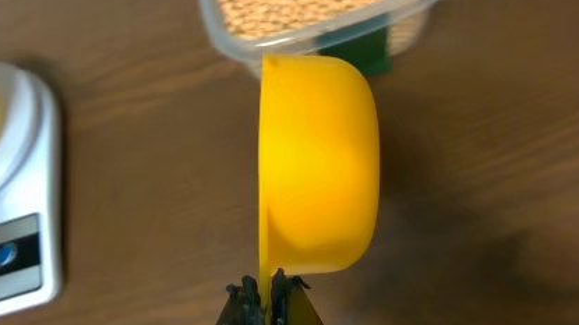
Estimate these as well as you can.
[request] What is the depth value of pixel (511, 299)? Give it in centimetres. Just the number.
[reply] 25.1
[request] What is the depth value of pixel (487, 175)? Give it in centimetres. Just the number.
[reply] 28.5
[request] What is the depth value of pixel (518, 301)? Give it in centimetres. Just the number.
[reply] 25.1
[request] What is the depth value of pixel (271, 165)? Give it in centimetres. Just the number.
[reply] 10.1
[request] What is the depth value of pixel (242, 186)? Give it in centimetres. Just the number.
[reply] 31.4
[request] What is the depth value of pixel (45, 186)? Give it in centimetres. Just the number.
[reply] 32.1
